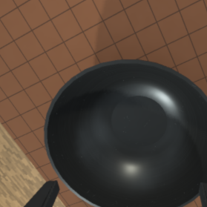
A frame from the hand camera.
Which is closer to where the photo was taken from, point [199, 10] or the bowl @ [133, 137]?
point [199, 10]
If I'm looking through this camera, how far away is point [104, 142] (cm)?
about 27.2 cm
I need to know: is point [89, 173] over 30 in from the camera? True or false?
false
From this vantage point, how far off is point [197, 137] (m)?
about 0.221 m
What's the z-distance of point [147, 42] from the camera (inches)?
about 8.9 in
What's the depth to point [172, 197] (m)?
about 0.226 m
